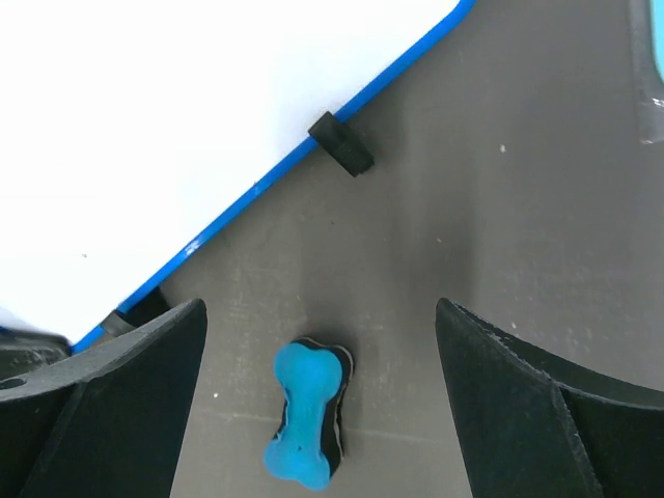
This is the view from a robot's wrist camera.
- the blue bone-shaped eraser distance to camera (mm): 198
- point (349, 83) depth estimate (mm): 195
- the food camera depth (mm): can't see any food
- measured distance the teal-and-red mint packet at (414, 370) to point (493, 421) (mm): not in this picture
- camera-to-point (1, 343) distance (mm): 229
